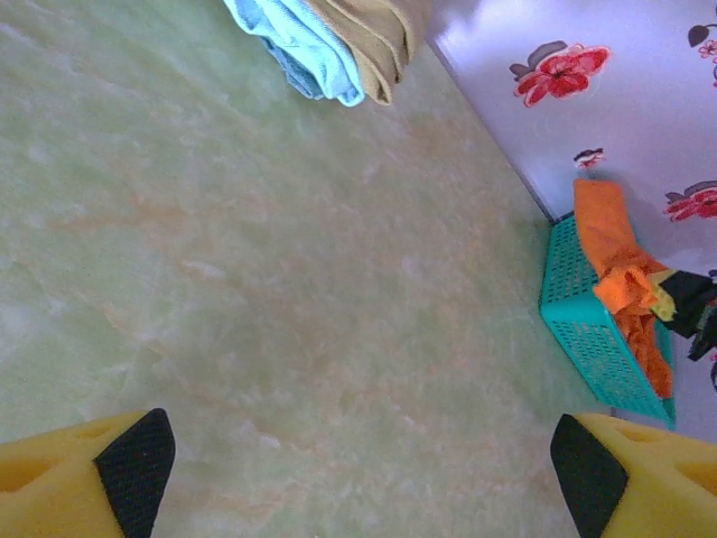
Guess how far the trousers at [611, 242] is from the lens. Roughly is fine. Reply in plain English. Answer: Close to 60 centimeters.
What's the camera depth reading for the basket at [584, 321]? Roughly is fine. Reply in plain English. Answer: Estimated at 61 centimeters.
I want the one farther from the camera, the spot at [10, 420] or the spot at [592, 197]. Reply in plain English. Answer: The more distant is the spot at [592, 197].
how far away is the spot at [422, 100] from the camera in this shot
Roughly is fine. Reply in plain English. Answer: I'd say 53 centimeters.
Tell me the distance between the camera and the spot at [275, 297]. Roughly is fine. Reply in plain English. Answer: Roughly 32 centimeters from the viewpoint.
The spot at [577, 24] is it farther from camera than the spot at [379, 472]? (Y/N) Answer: Y
